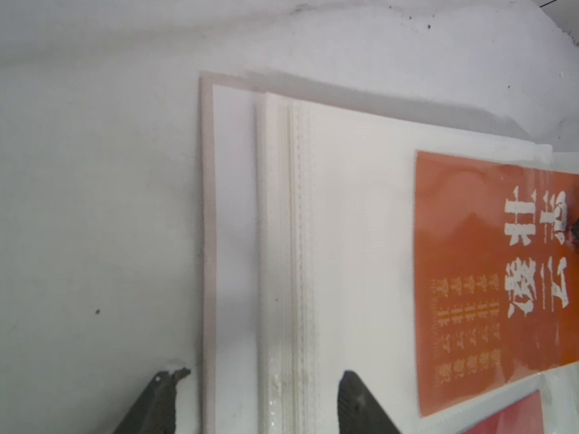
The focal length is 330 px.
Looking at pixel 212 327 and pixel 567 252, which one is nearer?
pixel 212 327

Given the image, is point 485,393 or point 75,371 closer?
point 75,371

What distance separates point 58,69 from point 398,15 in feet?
0.48

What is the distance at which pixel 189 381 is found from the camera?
0.10m

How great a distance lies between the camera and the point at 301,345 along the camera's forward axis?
0.365 ft

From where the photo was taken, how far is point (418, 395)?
14.5 centimetres

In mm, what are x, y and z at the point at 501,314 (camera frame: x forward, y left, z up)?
(177, -98, -42)

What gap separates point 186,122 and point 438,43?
14.5 cm

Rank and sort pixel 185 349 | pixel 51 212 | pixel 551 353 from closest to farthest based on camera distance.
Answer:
pixel 51 212 → pixel 185 349 → pixel 551 353

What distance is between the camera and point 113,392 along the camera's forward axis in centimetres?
8.4

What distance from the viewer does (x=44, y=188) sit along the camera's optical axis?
0.07 meters

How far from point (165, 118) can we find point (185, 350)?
6.3 centimetres

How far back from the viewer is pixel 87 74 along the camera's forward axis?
0.257 feet

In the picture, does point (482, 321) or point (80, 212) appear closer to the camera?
point (80, 212)

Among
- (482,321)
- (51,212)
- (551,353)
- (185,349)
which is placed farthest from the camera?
(551,353)

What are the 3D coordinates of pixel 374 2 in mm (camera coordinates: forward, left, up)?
(147, -36, 87)

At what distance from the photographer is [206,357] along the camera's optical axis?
0.10 metres

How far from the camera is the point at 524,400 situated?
0.20 metres

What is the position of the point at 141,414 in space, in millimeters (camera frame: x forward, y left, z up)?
(75, 34, -42)

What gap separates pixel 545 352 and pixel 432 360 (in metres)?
0.09

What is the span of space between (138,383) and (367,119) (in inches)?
4.43

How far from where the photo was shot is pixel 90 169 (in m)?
0.08
